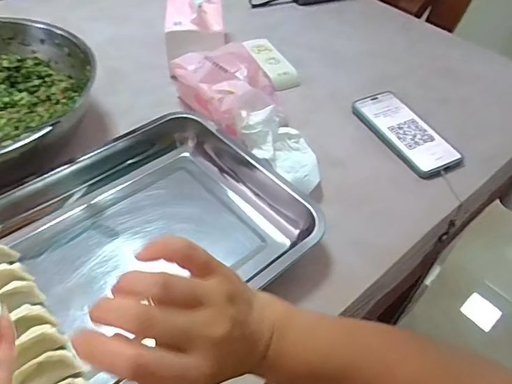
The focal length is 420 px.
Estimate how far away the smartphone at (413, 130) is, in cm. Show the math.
Opposite edges: (366, 96), (445, 170)
Actual size across the view ≈ 15.4 cm
Size in the image = √((445 − 366)² + (170 − 96)²) = 108 px
Depth = focal length × actual size ÷ size in the image = 420 × 15.4 ÷ 108 = 59.9 cm
